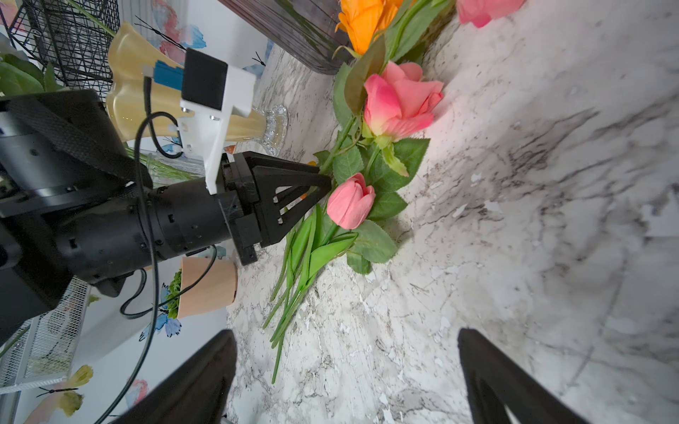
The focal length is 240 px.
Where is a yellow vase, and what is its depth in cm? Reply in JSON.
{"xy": [133, 55], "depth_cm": 29.1}
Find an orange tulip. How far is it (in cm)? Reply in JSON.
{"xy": [366, 16], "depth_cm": 19.5}
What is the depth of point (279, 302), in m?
0.381
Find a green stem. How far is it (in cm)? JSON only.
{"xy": [343, 134], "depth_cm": 21.3}
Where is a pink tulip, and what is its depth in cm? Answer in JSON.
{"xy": [350, 202], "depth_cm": 19.5}
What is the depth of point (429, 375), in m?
0.171
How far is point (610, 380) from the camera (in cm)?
10.3
